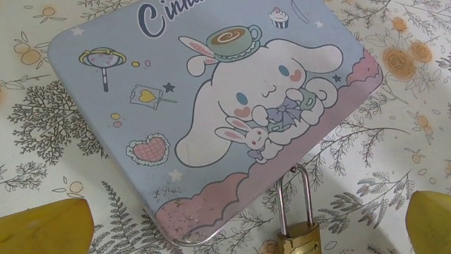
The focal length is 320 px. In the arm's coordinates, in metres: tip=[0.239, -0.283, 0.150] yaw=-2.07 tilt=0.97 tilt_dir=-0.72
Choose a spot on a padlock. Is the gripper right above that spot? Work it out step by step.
Padlock: at (299, 247)
Where the gripper would land: (209, 229)
Offset right in the image ≈ 0.071 m
Offset up in the image ≈ -0.006 m
Image right, in the arm's axes = (cos(yaw), sin(yaw)) = (cos(-2.07), sin(-2.07)) = (-0.479, -0.878)
Image up, in the arm's axes = (-sin(yaw), cos(yaw)) = (0.878, -0.479)
Move = offset right × image right + offset up × image up = 0.071 × (-0.479, -0.878) + (-0.006) × (0.878, -0.479) = (-0.039, -0.059) m
Target = tip + move = (0.239, -0.283) + (-0.039, -0.059) = (0.200, -0.342) m
Length of the move = √((-0.039)² + (-0.059)²) = 0.071 m
Lined up (within 0.02 m)? 0.071 ≥ 0.02, so no
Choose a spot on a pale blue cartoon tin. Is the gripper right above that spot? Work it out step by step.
Pale blue cartoon tin: at (215, 54)
Where the gripper would land: (209, 229)
Offset right in the image ≈ -0.001 m
Offset up in the image ≈ 0.094 m
Image right, in the arm's axes = (cos(yaw), sin(yaw)) = (cos(-2.07), sin(-2.07)) = (-0.479, -0.878)
Image up, in the arm's axes = (-sin(yaw), cos(yaw)) = (0.878, -0.479)
Move = offset right × image right + offset up × image up = -0.001 × (-0.479, -0.878) + 0.094 × (0.878, -0.479) = (0.083, -0.044) m
Target = tip + move = (0.239, -0.283) + (0.083, -0.044) = (0.322, -0.327) m
Length of the move = √(0.083² + (-0.044)²) = 0.094 m
Lined up (within 0.02 m)? 0.094 ≥ 0.02, so no
